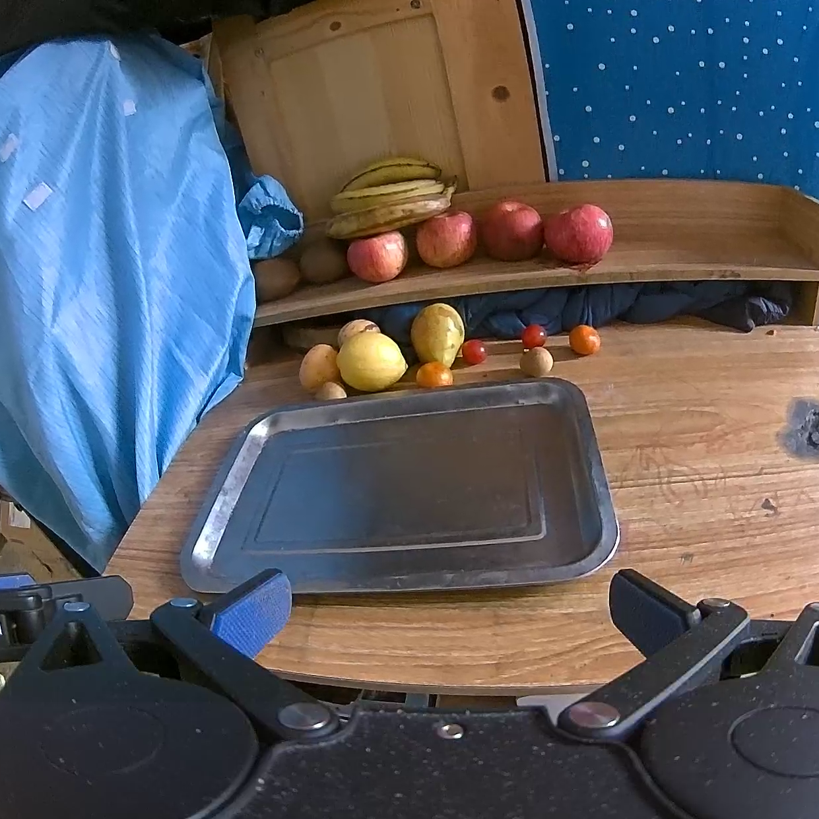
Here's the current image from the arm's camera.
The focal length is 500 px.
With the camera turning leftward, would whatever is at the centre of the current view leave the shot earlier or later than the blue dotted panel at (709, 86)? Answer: Later
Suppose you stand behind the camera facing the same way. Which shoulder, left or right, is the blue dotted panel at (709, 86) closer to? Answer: Right
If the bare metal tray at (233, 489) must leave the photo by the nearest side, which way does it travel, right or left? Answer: Left
